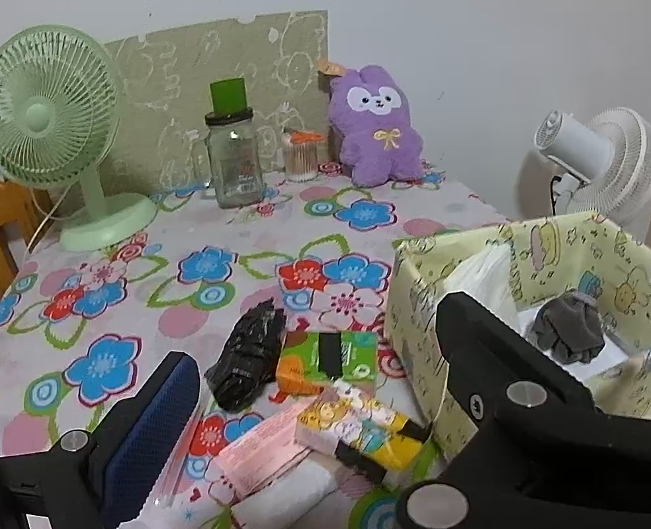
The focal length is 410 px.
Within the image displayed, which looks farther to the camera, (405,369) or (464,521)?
(405,369)

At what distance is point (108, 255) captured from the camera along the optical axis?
510mm

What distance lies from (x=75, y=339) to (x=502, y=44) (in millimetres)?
881

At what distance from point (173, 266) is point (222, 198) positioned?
0.152 metres

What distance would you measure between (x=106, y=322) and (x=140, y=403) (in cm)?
35.4

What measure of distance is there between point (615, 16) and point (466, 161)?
596 mm

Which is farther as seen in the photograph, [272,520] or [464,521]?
[272,520]

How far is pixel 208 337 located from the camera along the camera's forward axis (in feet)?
1.183

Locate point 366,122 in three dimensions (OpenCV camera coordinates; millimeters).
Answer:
(62, -220, 605)

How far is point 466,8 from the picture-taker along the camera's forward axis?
0.641 m

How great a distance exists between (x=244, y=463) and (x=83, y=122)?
0.424 metres

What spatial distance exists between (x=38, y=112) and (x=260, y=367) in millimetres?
398

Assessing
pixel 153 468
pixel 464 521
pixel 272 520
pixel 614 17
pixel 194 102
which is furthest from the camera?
pixel 614 17

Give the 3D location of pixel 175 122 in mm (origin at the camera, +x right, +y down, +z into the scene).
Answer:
(-264, -242, 644)

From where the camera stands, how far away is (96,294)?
43.1 cm

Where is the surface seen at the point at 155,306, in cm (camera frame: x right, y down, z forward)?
(-18.0, 4.5, 40.6)

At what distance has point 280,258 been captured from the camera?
1.525 ft

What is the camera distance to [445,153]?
0.795 m

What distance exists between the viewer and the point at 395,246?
46.7 centimetres

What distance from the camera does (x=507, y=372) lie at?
72 millimetres

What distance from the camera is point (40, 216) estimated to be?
614 mm

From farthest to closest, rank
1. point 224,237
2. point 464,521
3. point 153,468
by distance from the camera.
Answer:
point 224,237, point 153,468, point 464,521

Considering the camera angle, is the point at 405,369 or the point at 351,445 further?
the point at 405,369
